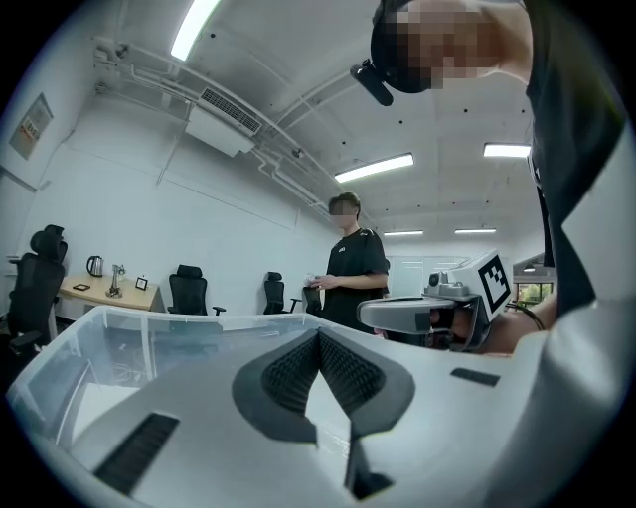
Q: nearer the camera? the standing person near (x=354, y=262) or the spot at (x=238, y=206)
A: The standing person near (x=354, y=262)
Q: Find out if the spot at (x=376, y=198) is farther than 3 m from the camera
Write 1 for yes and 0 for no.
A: 1
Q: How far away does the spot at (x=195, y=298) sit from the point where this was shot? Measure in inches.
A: 62 in
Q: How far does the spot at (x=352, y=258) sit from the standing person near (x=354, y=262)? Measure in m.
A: 0.03 m
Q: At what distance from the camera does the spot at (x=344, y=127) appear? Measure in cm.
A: 208 cm
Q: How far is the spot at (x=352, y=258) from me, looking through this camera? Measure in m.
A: 0.88 m
